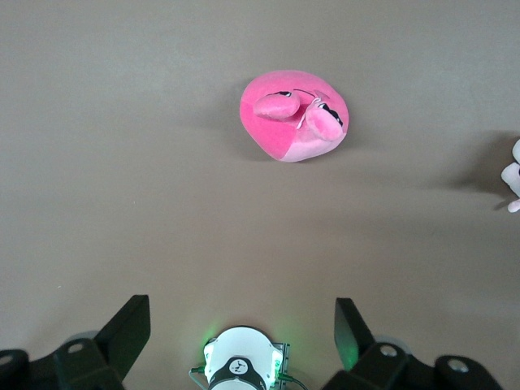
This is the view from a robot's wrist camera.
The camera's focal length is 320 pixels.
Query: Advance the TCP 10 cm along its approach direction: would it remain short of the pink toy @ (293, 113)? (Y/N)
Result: Y
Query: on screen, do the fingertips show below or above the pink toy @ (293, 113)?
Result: below
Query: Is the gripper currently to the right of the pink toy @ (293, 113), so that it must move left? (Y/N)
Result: N
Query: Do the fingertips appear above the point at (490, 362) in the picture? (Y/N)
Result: Y
